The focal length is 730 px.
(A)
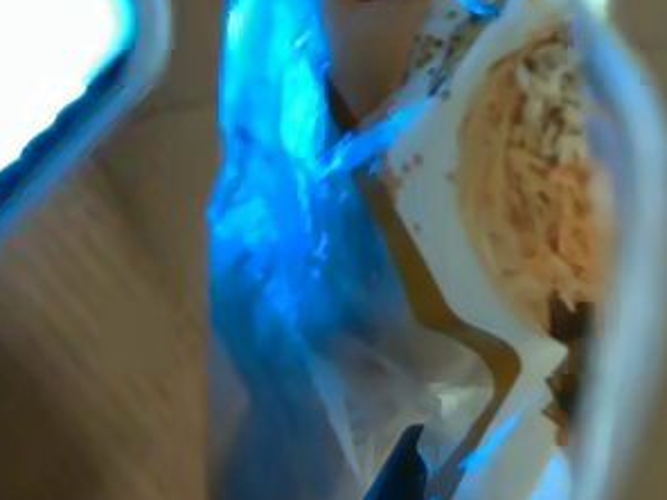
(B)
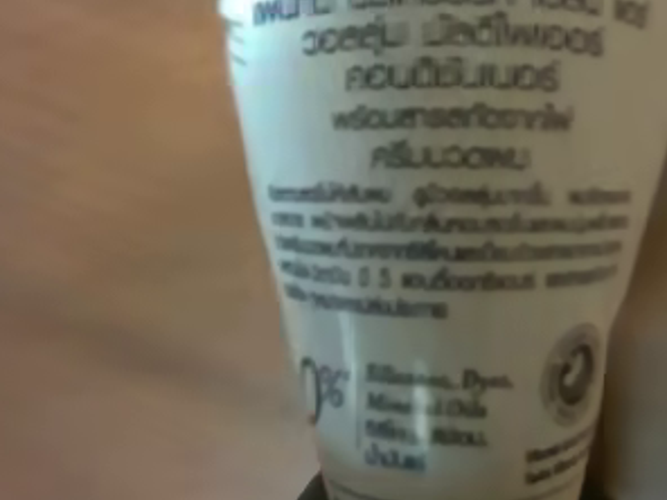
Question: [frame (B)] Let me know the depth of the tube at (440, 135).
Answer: 7 centimeters, roughly.

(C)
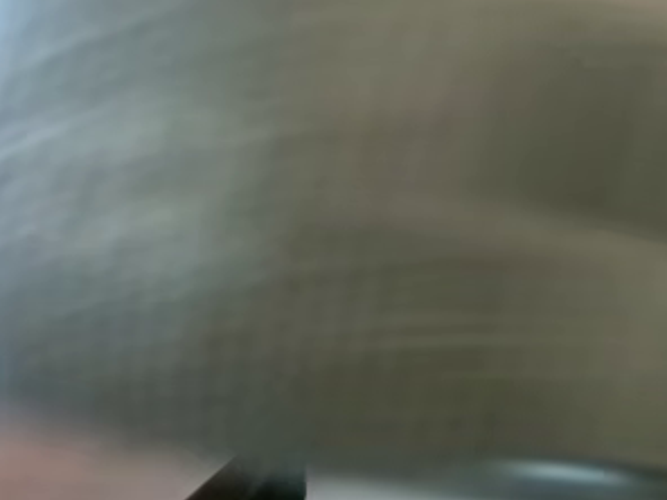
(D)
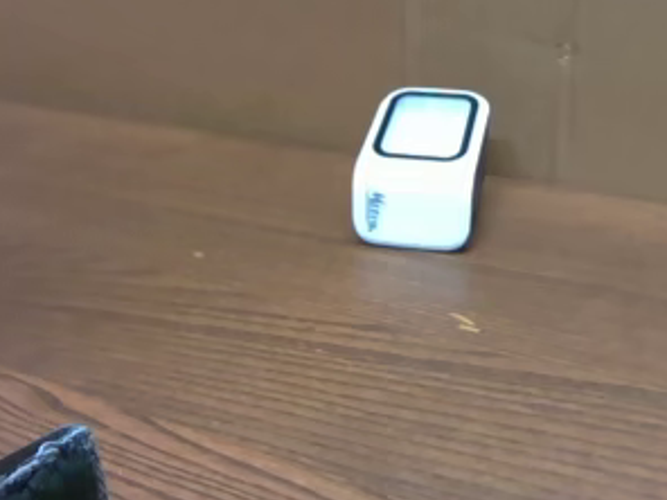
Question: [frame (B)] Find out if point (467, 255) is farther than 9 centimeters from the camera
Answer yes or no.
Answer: no

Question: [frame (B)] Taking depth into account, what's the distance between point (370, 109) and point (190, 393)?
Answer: roughly 11 centimeters

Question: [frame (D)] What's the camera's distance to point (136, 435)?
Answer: 40 centimeters from the camera.

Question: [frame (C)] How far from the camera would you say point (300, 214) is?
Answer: 10 centimeters, roughly.

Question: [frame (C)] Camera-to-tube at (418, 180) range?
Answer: Its depth is about 10 centimeters.

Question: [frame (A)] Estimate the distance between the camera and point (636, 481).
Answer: Looks like 36 centimeters.

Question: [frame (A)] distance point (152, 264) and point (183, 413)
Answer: roughly 6 centimeters

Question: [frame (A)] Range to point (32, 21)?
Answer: Roughly 15 centimeters.

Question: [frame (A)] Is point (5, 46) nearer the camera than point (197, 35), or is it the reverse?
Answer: Point (5, 46) is nearer the lens.

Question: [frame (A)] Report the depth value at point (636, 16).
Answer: Depth: 21 centimeters.

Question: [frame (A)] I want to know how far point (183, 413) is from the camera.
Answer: Somewhere near 32 centimeters.

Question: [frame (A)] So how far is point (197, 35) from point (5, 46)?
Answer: About 11 centimeters apart.

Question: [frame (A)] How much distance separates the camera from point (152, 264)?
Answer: Looks like 30 centimeters.

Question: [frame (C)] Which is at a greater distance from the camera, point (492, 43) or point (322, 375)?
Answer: Farther: point (322, 375)

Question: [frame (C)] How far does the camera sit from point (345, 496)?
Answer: The depth is 13 centimeters.

